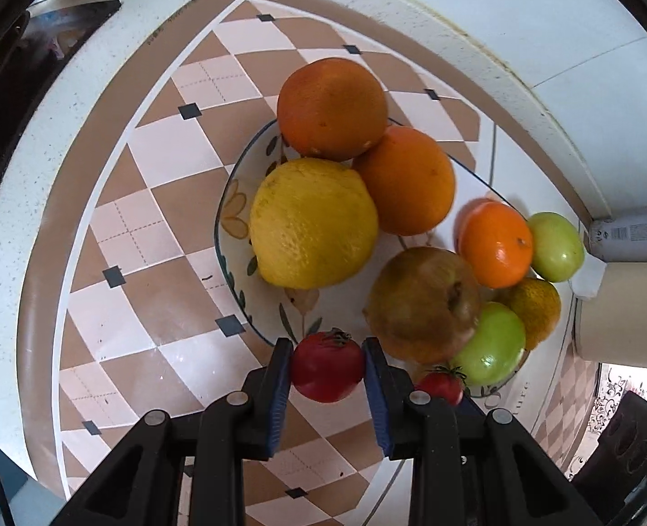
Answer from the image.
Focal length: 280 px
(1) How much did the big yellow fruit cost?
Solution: Can't tell from the photo
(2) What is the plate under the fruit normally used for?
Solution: Holding or serving food
(3) From this vantage point, how far off is point (166, 57)?
Solution: 14.7 centimetres
(4) The plate @ (229, 200): less than 30 centimetres from camera?
Solution: yes
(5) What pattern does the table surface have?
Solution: Brown and whitish checkered tiles
